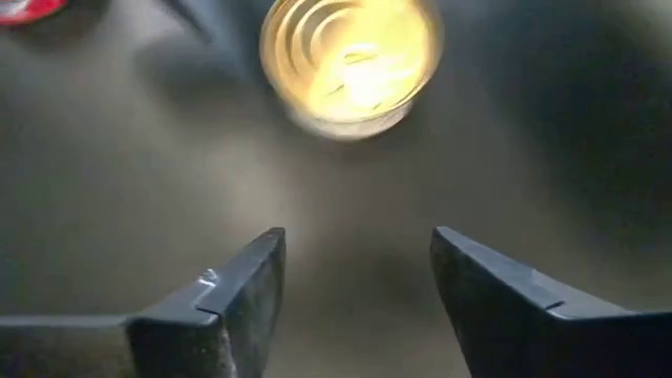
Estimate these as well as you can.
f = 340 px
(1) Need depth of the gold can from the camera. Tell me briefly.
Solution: Its depth is about 16.1 cm.
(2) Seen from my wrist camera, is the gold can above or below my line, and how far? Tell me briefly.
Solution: Estimate: 6.0 cm up.
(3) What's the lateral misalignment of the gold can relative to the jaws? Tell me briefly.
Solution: Something like 0.4 cm to the left.
